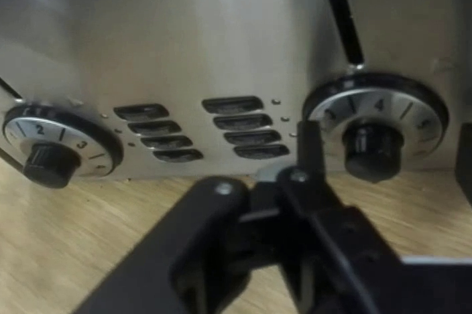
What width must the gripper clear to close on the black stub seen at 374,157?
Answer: Something like 0.02m.
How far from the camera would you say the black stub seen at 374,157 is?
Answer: Its depth is about 0.16m.
